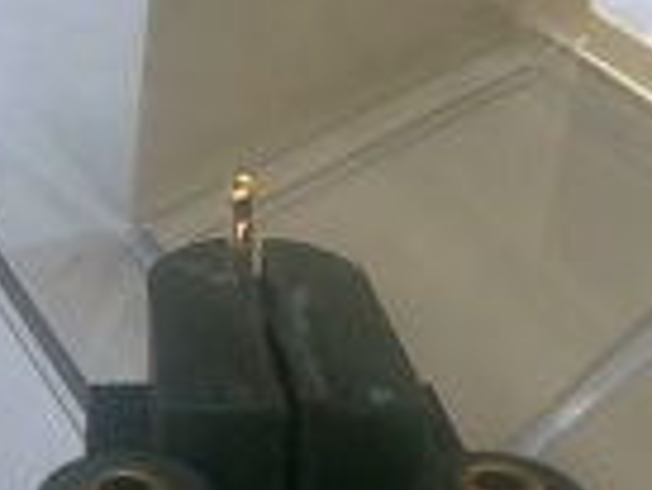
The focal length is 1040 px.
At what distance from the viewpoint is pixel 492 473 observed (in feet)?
0.261

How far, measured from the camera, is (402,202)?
23.5cm

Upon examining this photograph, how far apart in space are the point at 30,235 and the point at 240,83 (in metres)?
0.058

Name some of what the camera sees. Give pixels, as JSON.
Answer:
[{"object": "tiny brass pin", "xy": [249, 206]}]

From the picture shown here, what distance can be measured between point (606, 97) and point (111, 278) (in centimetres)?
12.2

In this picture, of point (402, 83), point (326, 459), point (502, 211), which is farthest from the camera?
point (402, 83)

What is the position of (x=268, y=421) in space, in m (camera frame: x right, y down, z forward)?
(-0.005, 0.015, 0.084)

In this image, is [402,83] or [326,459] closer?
[326,459]

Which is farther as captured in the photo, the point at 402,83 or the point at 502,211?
the point at 402,83

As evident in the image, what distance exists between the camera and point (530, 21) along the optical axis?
0.273m

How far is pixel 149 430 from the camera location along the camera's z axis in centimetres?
8.6

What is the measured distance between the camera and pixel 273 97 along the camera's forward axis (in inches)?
9.32

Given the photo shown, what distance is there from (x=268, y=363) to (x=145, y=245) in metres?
0.143

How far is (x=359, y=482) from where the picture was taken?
83 millimetres

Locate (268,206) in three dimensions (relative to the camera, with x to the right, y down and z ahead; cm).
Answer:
(-1.4, -0.8, 23.5)

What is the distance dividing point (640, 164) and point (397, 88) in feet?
0.191

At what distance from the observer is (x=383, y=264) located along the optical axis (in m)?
0.222

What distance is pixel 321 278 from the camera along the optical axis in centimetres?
11.5
